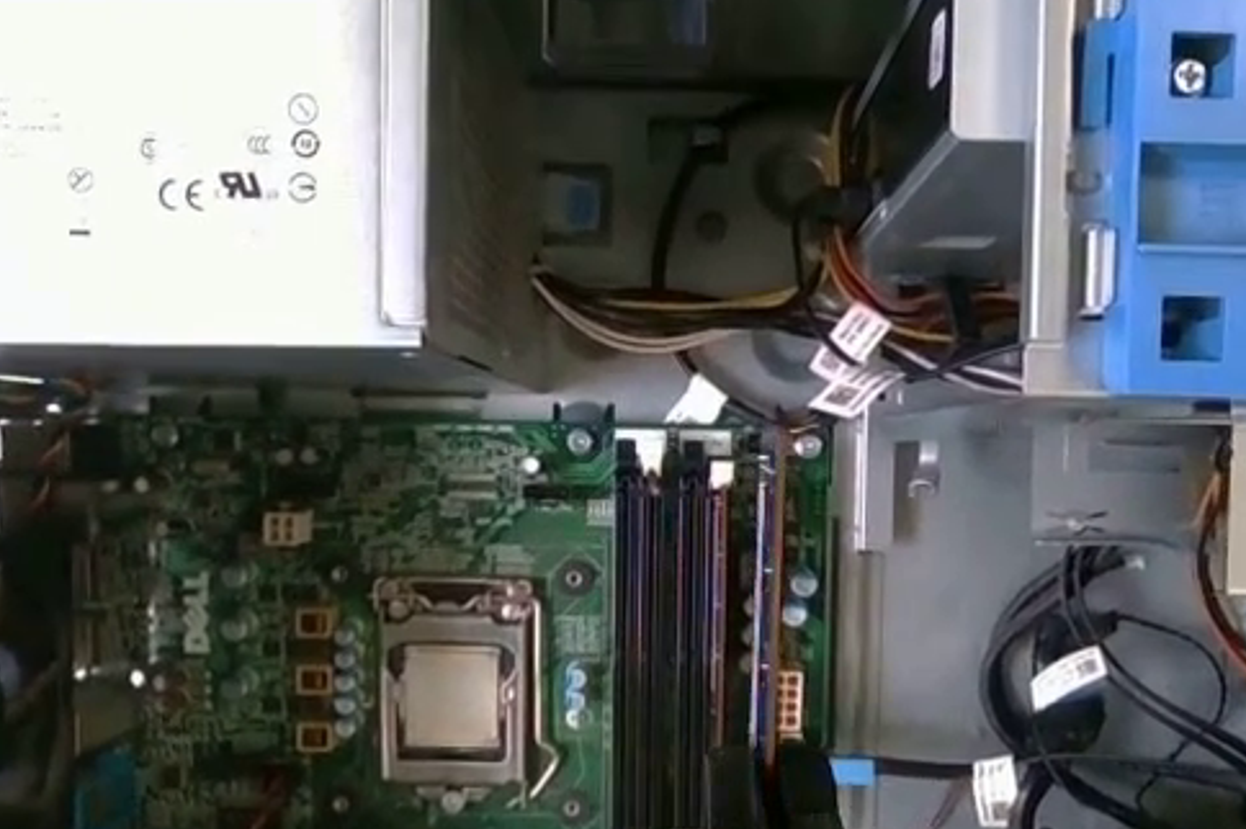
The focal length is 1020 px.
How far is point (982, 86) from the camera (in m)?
0.177
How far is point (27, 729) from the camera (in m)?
0.260
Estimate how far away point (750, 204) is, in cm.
33.1
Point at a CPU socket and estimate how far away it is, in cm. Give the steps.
Location: (456, 637)
Edges: (456, 580), (456, 783)
Apparent size = 783 - 580 = 203 px
Real size ~ 6.5 cm
Depth = focal length * real size / apparent size = 1020 * 6.5 / 203 = 32.7 cm
